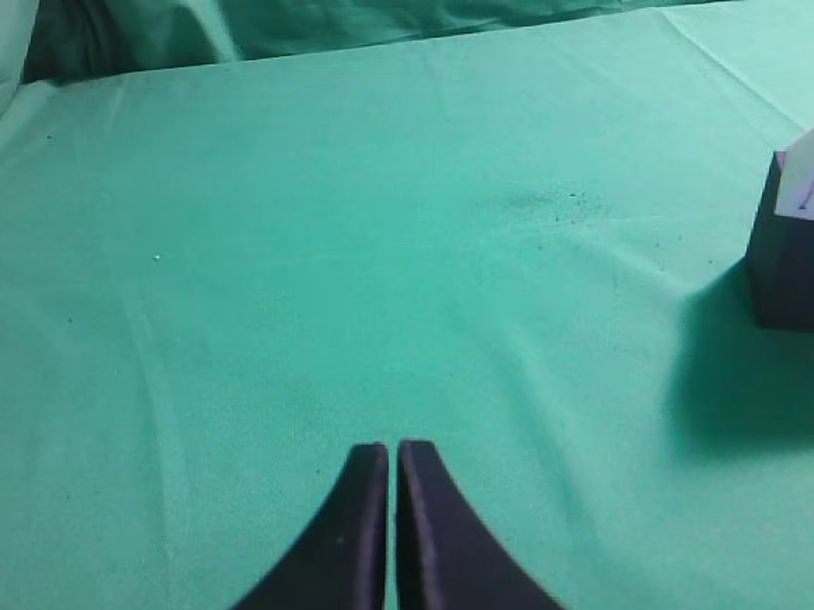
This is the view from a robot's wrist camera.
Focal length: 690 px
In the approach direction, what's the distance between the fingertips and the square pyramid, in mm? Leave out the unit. 201
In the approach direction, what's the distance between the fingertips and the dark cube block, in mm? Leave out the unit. 191
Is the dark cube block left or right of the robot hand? right
